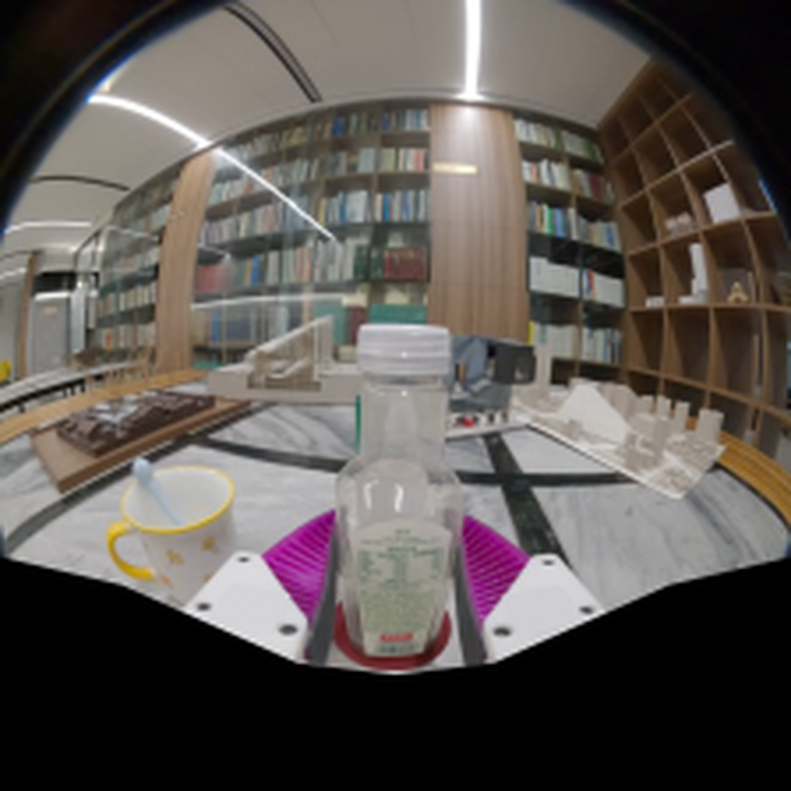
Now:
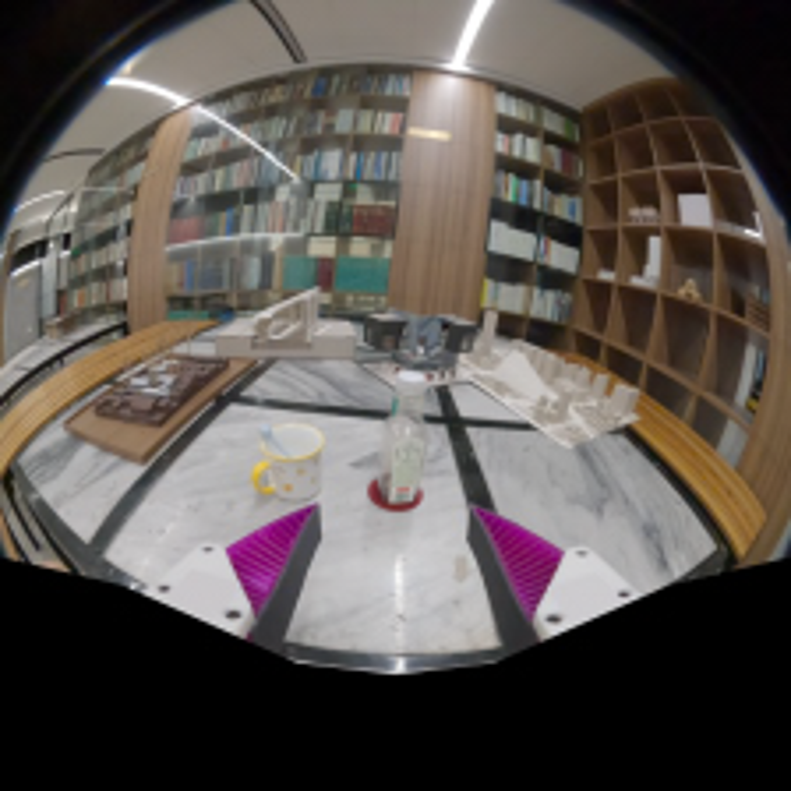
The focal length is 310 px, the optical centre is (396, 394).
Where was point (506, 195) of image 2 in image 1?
[542, 228]
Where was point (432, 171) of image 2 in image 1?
[463, 207]
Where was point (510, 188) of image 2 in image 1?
[545, 220]
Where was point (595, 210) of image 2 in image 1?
[631, 233]
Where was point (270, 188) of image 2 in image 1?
[295, 235]
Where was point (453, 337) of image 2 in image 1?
[503, 364]
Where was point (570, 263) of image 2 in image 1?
[616, 296]
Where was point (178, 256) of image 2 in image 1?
[204, 304]
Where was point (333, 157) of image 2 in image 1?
[359, 198]
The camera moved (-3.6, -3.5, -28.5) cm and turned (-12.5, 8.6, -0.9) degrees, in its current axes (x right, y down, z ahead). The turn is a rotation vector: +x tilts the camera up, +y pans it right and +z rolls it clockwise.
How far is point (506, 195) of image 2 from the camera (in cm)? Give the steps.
Same point in image 1: (542, 228)
Lens distortion: too large to triangulate
Depth ≈ 207.3 cm
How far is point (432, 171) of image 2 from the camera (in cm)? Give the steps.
Same point in image 1: (463, 207)
Lens distortion: too large to triangulate
Depth ≈ 200.3 cm
